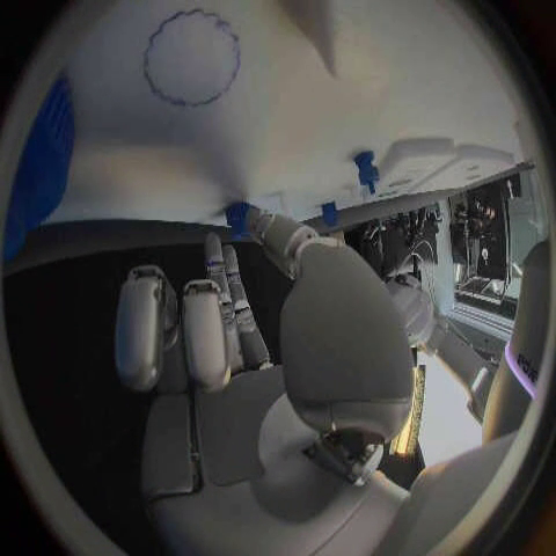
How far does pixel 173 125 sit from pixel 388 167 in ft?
0.420

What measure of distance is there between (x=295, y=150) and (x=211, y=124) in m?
0.044

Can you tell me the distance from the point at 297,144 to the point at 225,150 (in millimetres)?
34

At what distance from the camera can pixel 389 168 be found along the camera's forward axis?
0.084 m

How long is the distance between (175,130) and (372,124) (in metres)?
0.081

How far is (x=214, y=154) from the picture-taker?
0.057 meters

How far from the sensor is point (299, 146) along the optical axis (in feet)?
0.219

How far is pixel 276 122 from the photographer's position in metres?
0.049

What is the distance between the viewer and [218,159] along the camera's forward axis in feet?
0.201

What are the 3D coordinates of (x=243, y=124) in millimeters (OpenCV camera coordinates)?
(-11, -44, 46)

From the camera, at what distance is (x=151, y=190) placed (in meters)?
0.062

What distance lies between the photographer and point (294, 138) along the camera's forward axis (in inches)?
2.37

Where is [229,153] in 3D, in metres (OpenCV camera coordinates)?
(-0.019, -0.044, 0.060)

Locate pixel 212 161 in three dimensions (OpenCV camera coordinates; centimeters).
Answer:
(-2.8, -4.3, 6.2)

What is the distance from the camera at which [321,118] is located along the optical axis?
0.049 meters

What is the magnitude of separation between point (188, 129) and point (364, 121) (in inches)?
2.80

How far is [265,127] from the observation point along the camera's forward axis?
0.166 feet

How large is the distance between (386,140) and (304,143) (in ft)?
0.164
